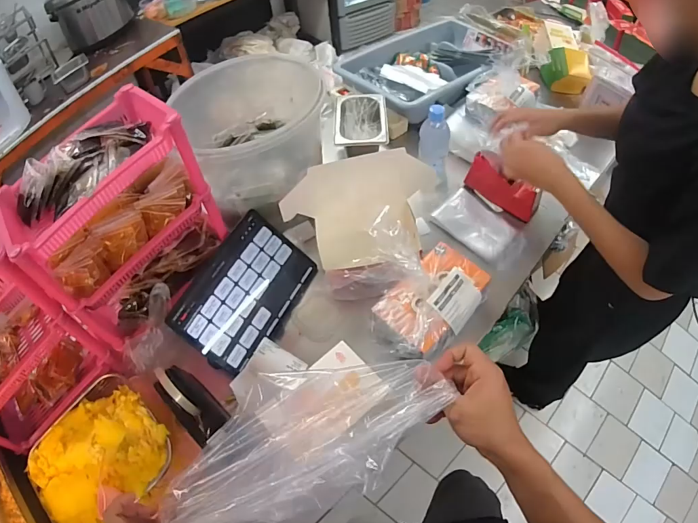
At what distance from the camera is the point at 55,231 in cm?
43.6

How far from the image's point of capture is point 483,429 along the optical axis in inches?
14.03

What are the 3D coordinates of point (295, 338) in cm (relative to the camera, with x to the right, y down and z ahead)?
(-9.2, 13.2, 70.4)

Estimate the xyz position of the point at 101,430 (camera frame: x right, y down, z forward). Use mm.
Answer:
(-393, 260, 534)

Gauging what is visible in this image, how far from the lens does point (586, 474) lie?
1191 millimetres

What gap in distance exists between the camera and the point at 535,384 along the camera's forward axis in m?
1.191

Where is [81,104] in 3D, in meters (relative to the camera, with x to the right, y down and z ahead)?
(-1.140, -0.676, 1.420)

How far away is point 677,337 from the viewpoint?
4.800 ft

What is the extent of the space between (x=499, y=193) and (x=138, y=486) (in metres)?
0.835

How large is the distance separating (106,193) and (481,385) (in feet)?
1.655

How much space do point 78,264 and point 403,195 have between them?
22.38 inches

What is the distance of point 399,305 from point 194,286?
326mm

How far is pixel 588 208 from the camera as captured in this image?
0.508m

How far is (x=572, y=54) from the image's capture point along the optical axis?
101.6cm

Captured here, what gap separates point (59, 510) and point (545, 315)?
1.231m

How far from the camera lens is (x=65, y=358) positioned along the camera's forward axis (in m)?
0.644

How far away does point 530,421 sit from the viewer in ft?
4.463
